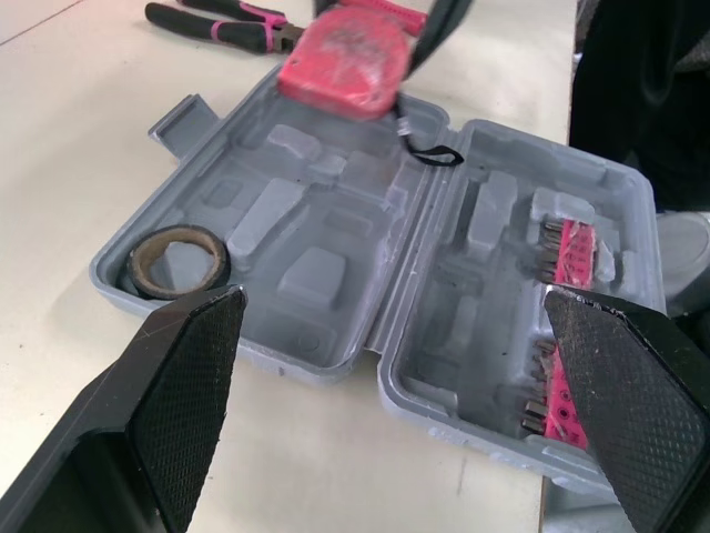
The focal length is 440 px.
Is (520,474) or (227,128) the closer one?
(520,474)

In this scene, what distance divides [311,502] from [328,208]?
0.141 m

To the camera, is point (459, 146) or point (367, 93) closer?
point (367, 93)

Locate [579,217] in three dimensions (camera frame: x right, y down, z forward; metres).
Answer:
(0.125, -0.026, 0.241)

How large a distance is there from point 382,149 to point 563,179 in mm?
114

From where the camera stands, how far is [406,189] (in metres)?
0.245

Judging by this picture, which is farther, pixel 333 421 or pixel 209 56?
pixel 209 56

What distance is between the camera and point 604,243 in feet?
0.762

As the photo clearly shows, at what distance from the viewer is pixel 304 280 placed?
204 mm

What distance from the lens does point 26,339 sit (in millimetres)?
176

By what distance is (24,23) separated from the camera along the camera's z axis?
0.317m

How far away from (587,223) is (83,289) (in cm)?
25.5

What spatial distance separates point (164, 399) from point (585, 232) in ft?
0.760

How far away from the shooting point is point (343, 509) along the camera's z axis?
0.509ft

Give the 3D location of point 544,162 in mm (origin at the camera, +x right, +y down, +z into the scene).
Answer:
(119, -64, 274)

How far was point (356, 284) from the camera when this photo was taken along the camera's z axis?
0.208 m

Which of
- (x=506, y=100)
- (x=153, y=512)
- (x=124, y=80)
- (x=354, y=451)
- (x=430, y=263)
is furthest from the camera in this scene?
(x=506, y=100)

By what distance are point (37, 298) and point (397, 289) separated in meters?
0.157

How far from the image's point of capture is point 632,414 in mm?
70

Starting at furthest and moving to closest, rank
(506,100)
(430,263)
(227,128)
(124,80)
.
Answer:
(506,100), (124,80), (227,128), (430,263)

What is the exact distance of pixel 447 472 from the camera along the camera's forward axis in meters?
0.167

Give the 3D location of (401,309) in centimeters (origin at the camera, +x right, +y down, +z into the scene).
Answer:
(2.0, 1.9, 18.8)

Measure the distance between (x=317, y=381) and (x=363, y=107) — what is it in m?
0.134
